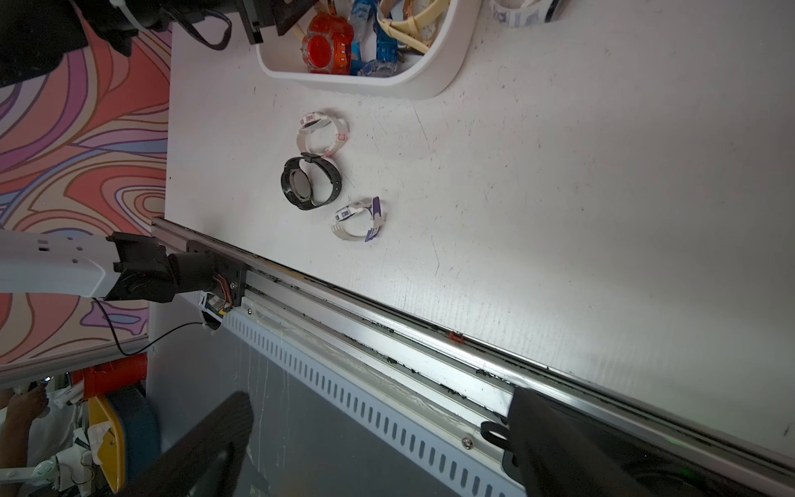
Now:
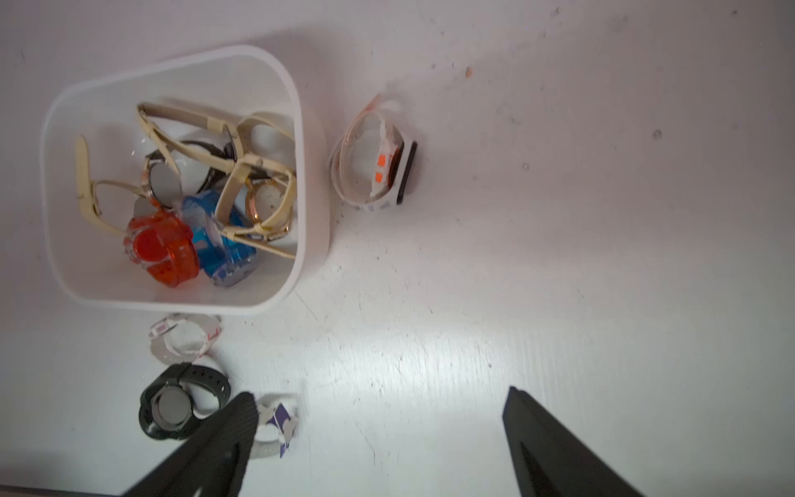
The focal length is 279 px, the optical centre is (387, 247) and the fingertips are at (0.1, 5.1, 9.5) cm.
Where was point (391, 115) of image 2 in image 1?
out of view
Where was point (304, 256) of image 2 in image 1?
[438, 47]
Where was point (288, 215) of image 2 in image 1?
[437, 20]
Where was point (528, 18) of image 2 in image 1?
out of view
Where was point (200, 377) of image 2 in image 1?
[325, 164]
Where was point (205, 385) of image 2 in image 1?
[328, 171]
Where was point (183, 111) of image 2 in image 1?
out of view
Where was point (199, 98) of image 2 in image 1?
out of view
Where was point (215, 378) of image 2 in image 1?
[334, 171]
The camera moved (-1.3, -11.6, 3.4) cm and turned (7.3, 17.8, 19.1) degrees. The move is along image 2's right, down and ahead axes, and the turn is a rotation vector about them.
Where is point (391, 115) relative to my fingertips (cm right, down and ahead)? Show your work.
In image 1: out of view, so can't triangulate
Estimated depth ≈ 22.0 cm
Right of the camera ≈ 0.3 cm
Down from the camera ≈ -9.8 cm
Offset = (right, down, depth) - fingertips = (0.3, -9.8, 22.0) - (0.1, 5.1, 9.5) = (0.2, -14.9, 12.5) cm
Between the fingers? no
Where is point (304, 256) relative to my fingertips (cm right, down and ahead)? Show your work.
In image 1: (438, 47)
Lens distortion: small
With the camera's turn undone = (438, 47) rotated by (-7.3, -17.8, -19.1) degrees = (292, 101)
Disparity in y = 101 - 256 = -155 px
Pixels from centre = 101 - 247 = -146 px
Depth = (focal length × move down - pixels from centre × move ahead) / disparity = (279 × (-11.6) - (-146) × 3.4) / (-155) = (-3236.4 - (-496.4)) / (-155) = -2740 / (-155) = 17.7 cm
Right of the camera = (x - centre x) × depth / focal length = (304 - 387) × 17.7 / 279 = -5.3 cm
Down from the camera = (y - centre y) × depth / focal length = (256 - 247) × 17.7 / 279 = 0.6 cm
Offset = (right, down, depth) - fingertips = (-5.3, 0.6, 17.7) - (0.1, 5.1, 9.5) = (-5.4, -4.5, 8.2) cm
Between the fingers? no
